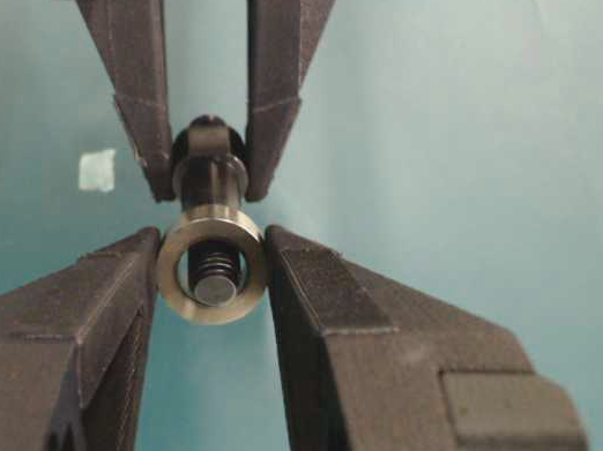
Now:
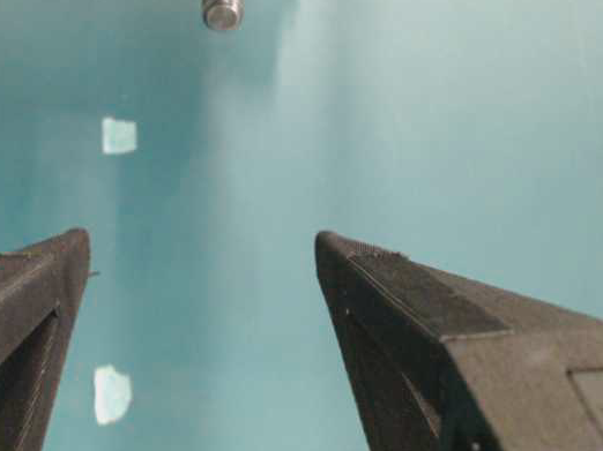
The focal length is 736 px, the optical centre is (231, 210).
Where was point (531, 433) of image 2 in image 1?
on the gripper
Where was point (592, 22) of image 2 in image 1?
out of view
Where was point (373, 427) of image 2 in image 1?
on the gripper
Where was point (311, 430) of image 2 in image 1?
out of view
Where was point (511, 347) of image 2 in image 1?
on the gripper
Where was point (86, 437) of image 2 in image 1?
out of view
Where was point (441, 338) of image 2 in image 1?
on the gripper
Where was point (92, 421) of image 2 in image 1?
out of view
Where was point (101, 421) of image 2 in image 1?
out of view
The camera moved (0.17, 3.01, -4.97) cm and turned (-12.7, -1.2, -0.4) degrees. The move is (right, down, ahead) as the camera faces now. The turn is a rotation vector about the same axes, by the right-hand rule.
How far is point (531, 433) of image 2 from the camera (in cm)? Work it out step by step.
In image 1: it moves with the camera, so can't triangulate
Estimated depth ~ 6.9 cm
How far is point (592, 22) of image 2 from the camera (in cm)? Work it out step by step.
In image 1: out of view, so can't triangulate
Estimated depth ~ 31.3 cm
